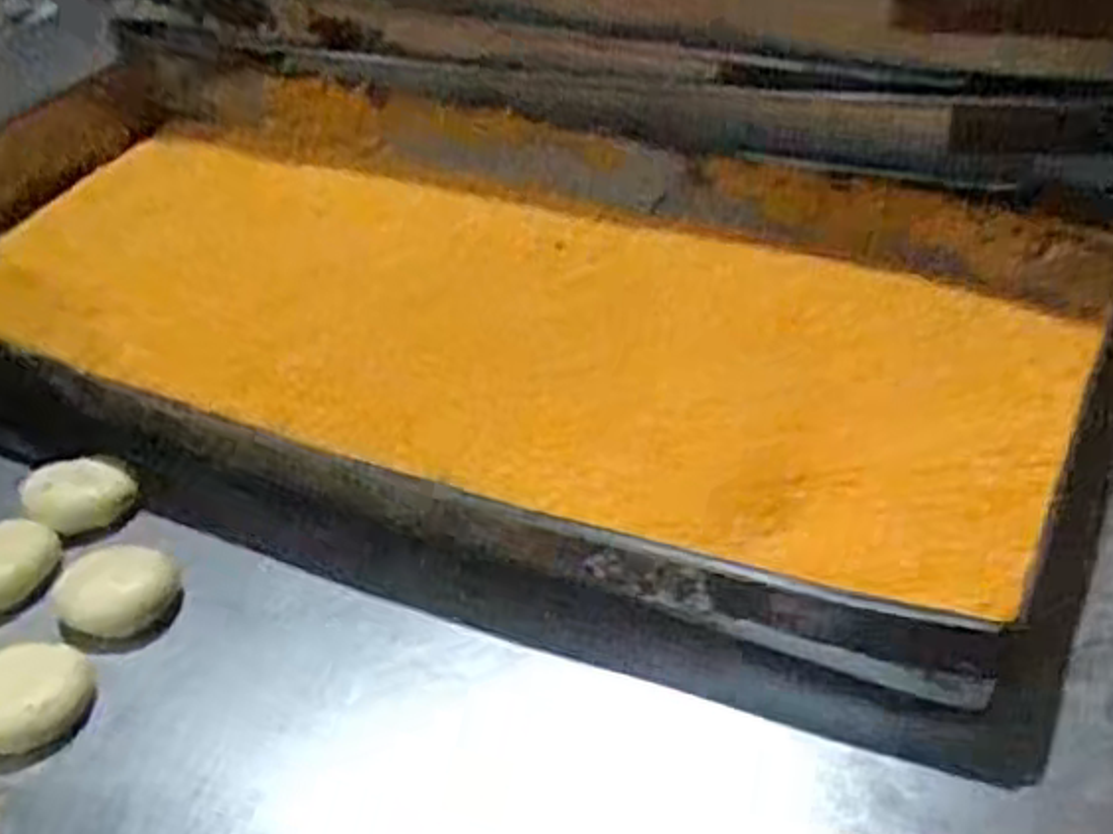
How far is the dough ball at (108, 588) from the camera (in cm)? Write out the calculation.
Edges: (50, 594), (181, 594)
True size ≈ 6.8 cm
Size in the image = 181 - 50 = 131 px
Focal length ≈ 1160 px
Distance = focal length * true size / size in the image = 1160 * 6.8 / 131 = 60.2 cm
